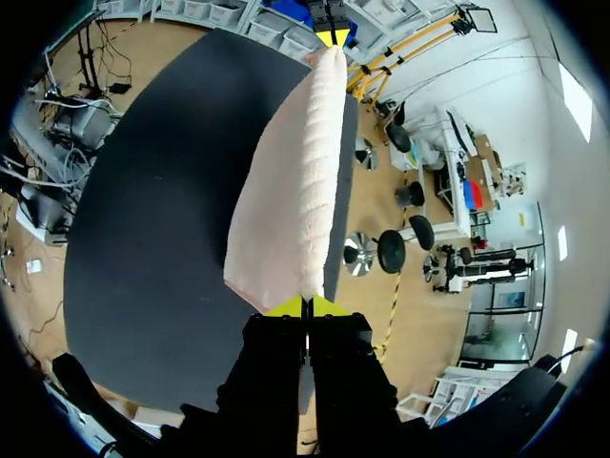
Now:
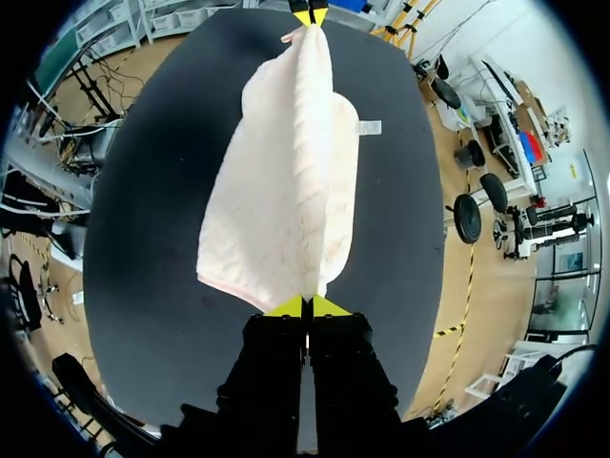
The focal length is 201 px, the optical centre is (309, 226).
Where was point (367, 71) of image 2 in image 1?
hidden
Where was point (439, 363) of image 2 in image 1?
hidden
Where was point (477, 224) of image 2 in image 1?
[401, 257]
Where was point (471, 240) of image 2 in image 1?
[392, 271]
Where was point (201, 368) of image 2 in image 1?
[156, 334]
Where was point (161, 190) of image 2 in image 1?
[143, 202]
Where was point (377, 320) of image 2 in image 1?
hidden
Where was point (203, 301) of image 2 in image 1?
[163, 285]
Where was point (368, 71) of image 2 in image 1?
hidden
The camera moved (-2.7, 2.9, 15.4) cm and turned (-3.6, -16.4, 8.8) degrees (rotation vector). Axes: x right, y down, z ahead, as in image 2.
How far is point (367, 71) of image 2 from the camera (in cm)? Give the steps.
Match in image 1: hidden, so can't triangulate
Depth by eye ≈ 37.1 cm
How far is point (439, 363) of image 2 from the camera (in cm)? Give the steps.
Match in image 1: hidden, so can't triangulate
Depth by eye ≈ 109.4 cm
